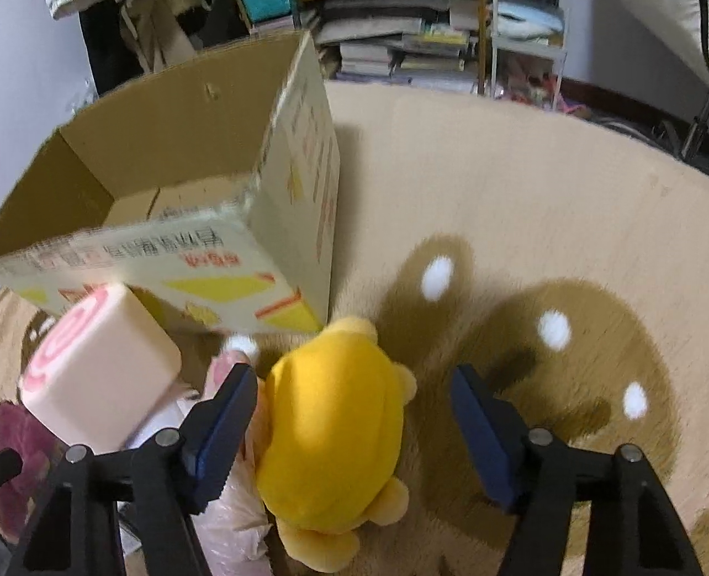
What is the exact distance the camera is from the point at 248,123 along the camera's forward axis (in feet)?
0.707

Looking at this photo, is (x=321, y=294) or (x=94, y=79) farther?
(x=94, y=79)

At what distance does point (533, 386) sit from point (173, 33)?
1.184 m

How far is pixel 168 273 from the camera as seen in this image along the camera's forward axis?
12.7 cm

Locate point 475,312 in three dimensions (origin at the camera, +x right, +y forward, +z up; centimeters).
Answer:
(6.6, 17.8, -1.4)

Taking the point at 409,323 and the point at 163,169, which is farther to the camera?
the point at 163,169

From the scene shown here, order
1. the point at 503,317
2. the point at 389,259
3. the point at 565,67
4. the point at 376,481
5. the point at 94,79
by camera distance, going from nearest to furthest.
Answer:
the point at 376,481 < the point at 503,317 < the point at 389,259 < the point at 94,79 < the point at 565,67

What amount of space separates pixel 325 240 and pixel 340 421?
0.349 ft

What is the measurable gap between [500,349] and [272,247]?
12.5 cm

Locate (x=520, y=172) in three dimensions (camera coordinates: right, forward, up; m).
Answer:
(0.124, 0.223, 0.086)

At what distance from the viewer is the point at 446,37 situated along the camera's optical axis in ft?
2.317

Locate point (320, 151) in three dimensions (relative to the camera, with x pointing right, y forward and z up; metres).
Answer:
(-0.019, 0.179, 0.076)

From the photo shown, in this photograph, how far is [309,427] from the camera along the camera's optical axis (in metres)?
0.117

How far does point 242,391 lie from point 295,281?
0.181 feet

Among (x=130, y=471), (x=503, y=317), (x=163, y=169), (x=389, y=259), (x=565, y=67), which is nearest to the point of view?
(x=130, y=471)

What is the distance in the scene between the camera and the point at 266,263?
0.120 metres

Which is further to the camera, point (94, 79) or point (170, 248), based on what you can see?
point (94, 79)

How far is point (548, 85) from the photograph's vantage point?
2.563 ft

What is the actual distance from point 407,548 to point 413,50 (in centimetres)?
101.3

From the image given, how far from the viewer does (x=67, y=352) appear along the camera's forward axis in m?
0.102

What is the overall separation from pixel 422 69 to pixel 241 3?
0.570 m

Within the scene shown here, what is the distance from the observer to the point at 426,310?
0.185 meters

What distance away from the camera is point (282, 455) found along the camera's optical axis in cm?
11.8
